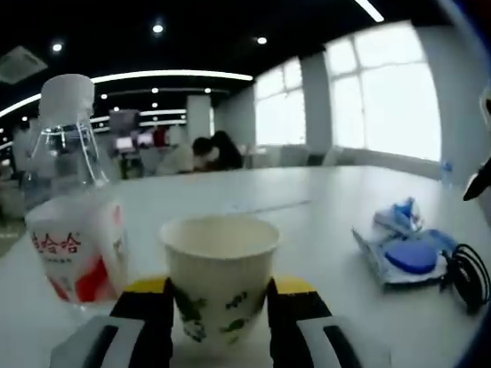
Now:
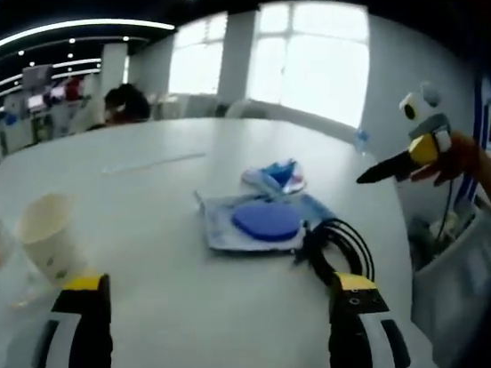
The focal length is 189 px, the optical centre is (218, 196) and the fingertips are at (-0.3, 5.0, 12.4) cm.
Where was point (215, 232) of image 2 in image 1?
[384, 269]
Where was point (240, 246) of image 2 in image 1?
[407, 279]
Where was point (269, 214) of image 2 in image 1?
[412, 250]
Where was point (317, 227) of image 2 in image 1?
[452, 254]
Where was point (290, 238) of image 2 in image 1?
[432, 269]
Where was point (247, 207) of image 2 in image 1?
[393, 245]
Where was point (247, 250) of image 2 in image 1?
[412, 281]
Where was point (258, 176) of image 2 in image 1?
[390, 215]
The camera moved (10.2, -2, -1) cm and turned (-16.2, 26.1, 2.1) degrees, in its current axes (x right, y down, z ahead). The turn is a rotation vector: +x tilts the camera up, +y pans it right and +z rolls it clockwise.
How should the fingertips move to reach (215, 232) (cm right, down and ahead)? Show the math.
In image 1: (384, 269)
Lens distortion: too large to triangulate
Depth by eye ~ 22.0 cm
Right of the camera = (x - centre x) * depth / focal length = (215 - 218) * 22.0 / 189 = -0.3 cm
Down from the camera = (y - centre y) * depth / focal length = (232 - 196) * 22.0 / 189 = 4.2 cm
Offset = (right, down, depth) - fingertips = (-0.3, 4.2, 22.0) - (-0.3, 5.0, 12.4) = (0.0, -0.8, 9.6) cm
Is that point where the fingertips would close? no
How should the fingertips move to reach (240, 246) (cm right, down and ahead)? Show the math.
In image 1: (407, 279)
Lens distortion: too large to triangulate
Depth by eye ~ 20.9 cm
Right of the camera ~ 2.5 cm
Down from the camera ~ 5.7 cm
Offset = (right, down, depth) - fingertips = (2.5, 5.7, 20.9) - (-0.3, 5.0, 12.4) = (2.8, 0.7, 8.5) cm
Is that point where the fingertips would close? no
